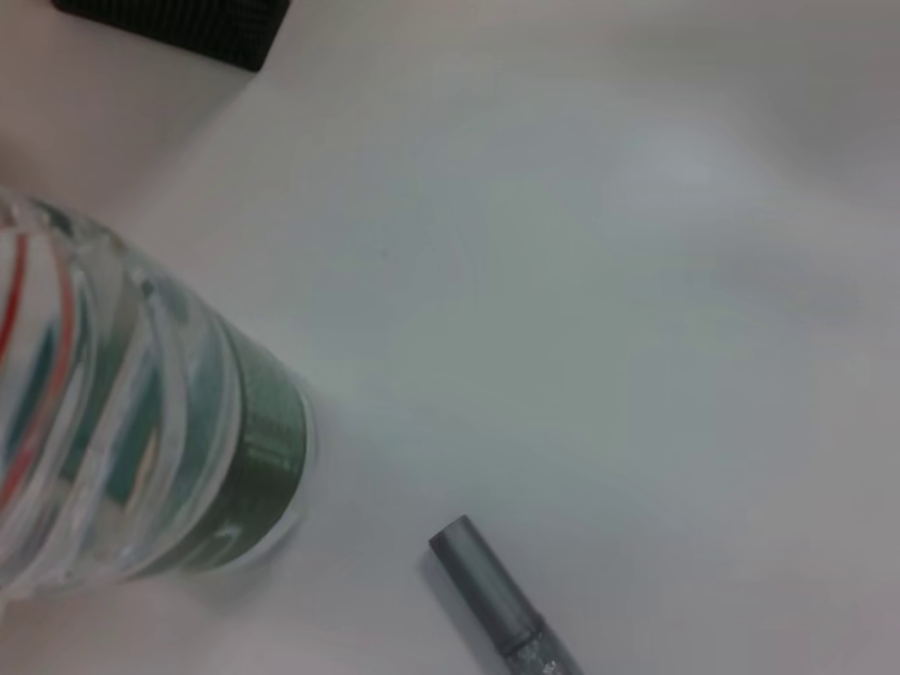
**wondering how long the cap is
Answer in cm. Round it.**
3

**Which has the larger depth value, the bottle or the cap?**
cap

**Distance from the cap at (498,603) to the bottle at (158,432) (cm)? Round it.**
11

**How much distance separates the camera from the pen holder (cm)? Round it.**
24

